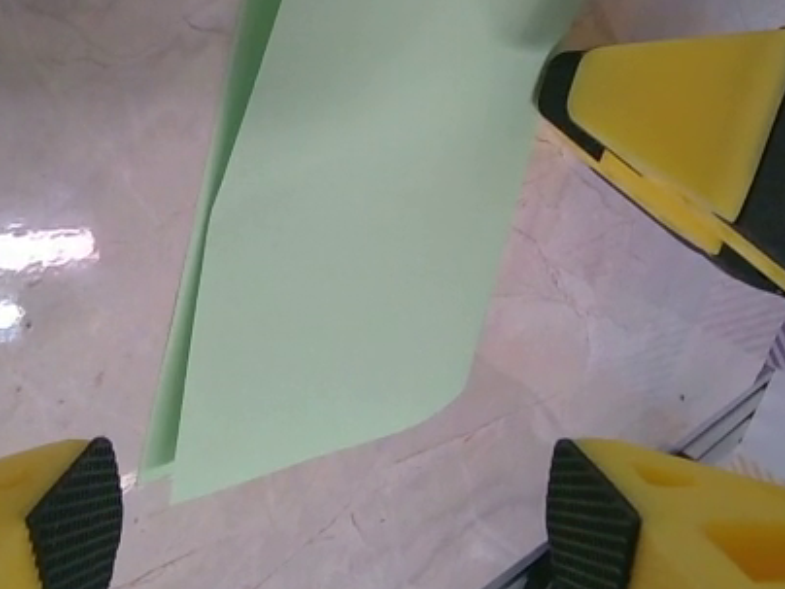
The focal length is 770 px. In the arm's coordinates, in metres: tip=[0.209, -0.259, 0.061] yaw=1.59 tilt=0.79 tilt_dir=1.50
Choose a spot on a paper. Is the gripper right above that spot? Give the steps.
Paper: pixel (434, 109)
Going straight down, the gripper lands at: (125, 313)
Error right in the image ≈ 0.074 m
Error up in the image ≈ 0.013 m
Image right, in the arm's axes = (cos(yaw), sin(yaw)) = (cos(1.59), sin(1.59)) = (-0.019, 1.000)
Image up, in the arm's axes = (-sin(yaw), cos(yaw)) = (-1.000, -0.019)
Move = error right × image right + error up × image up = 0.074 × (-0.019, 1.000) + 0.013 × (-1.000, -0.019) = (-0.014, 0.074) m
New position = tip + move = (0.209, -0.259) + (-0.014, 0.074) = (0.195, -0.185) m
Length of the move = √((-0.014)² + 0.074²) = 0.075 m
Lined up (within 0.02 m)? 0.075 ≥ 0.02, so no
